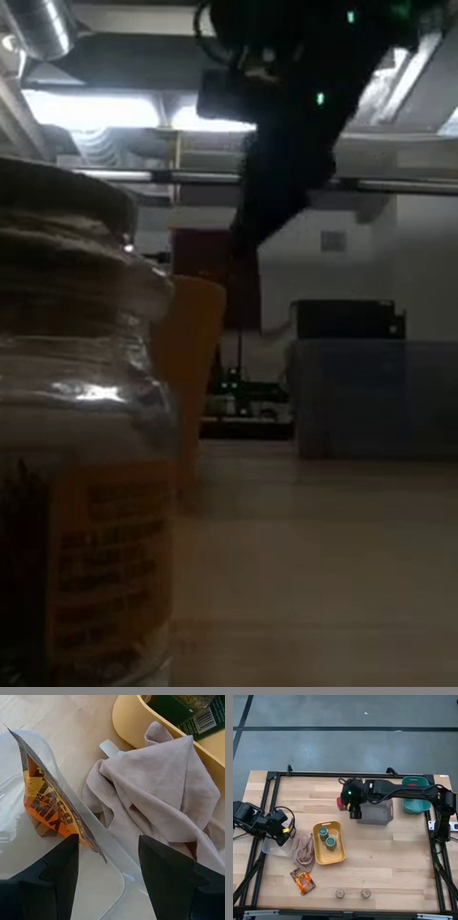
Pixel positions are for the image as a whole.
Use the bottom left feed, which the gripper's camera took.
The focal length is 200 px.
Query: How far from the spot at pixel (x=114, y=775) is the orange-brown sachet at (x=50, y=797)? (Unit: inches)
Result: 2.6 inches
Query: Can you tell if the orange-brown sachet at (x=50, y=797) is more than 2 inches away from the camera?
Result: Yes
Query: Estimate the true distance between the spot at pixel (x=34, y=804) and the spot at pixel (x=51, y=707). (Unit: inches)
Result: 4.9 inches
Query: Depth reading at the spot at pixel (x=150, y=717)? (Unit: inches)
Result: 6.9 inches
Query: Which one is deeper in the image, the spot at pixel (x=51, y=707) or the spot at pixel (x=114, y=775)?
Result: The spot at pixel (x=51, y=707)
Query: The spot at pixel (x=81, y=799) to the spot at pixel (x=202, y=713), how far? (Unit: inches)
Result: 6.4 inches
Query: Looking at this photo, what's the depth of the spot at pixel (x=34, y=804)? (Unit: inches)
Result: 6.3 inches
Query: Judge whether the spot at pixel (x=202, y=713) lies more than 6.8 inches away from the camera.
Result: Yes
